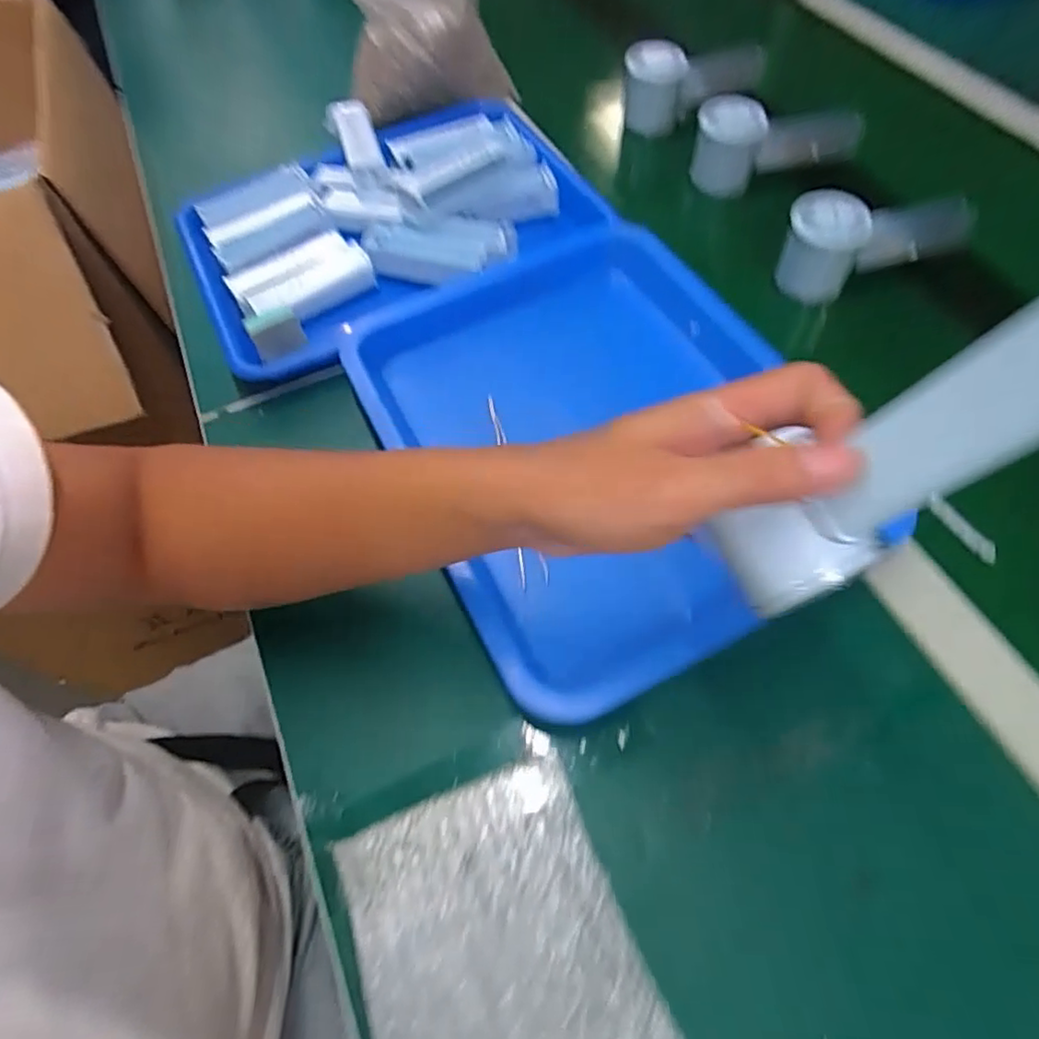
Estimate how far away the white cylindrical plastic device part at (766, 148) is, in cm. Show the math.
Opposite edges: (697, 124), (858, 147)
Real size: about 14.9 cm
Size in pixels = sqrt((858 - 697)^2 + (147 - 124)^2) = 163 px
Focal length: about 620 px
Distance = focal length * real size / size in pixels = 620 * 14.9 / 163 = 56.7 cm
